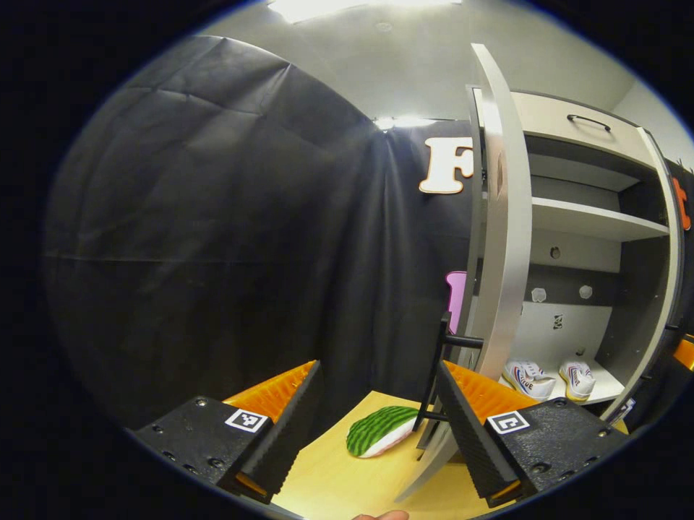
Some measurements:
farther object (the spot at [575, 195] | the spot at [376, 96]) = spot at [376, 96]
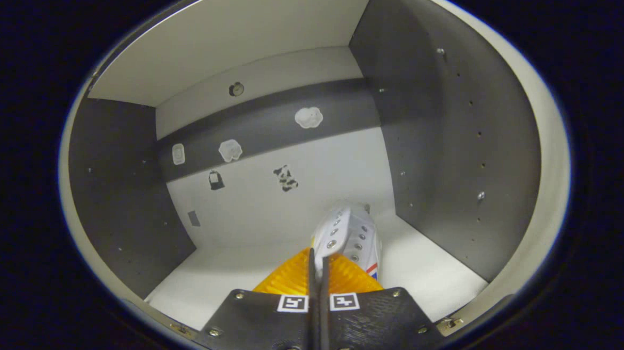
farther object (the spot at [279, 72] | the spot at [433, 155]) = spot at [279, 72]
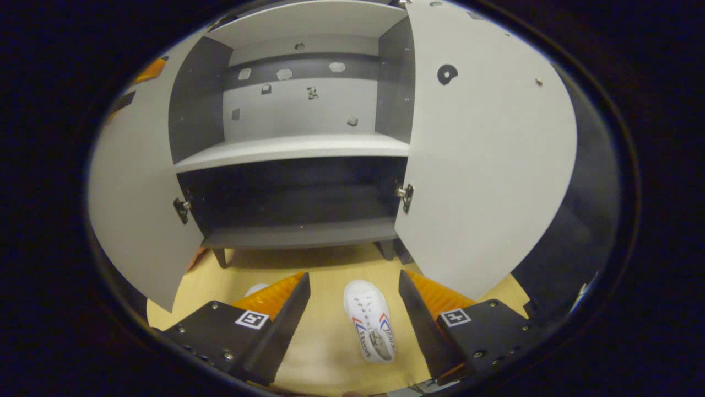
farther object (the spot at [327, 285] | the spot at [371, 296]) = spot at [327, 285]
